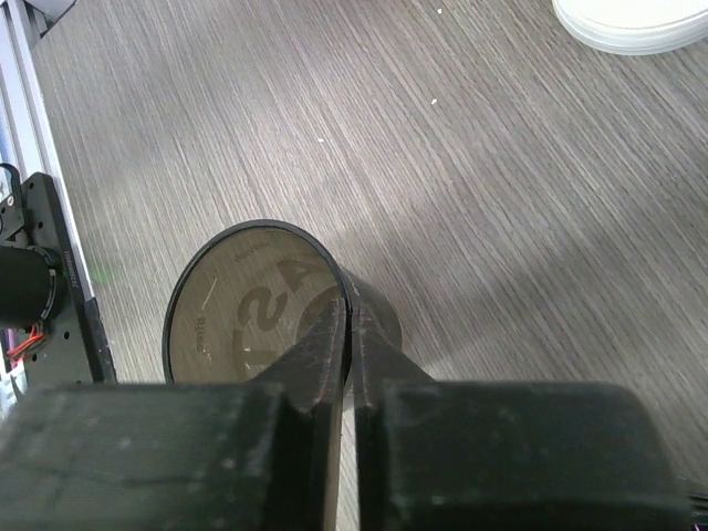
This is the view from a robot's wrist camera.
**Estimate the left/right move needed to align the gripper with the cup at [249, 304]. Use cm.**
Left: 4.8cm

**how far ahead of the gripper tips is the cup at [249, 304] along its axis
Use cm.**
3.5cm

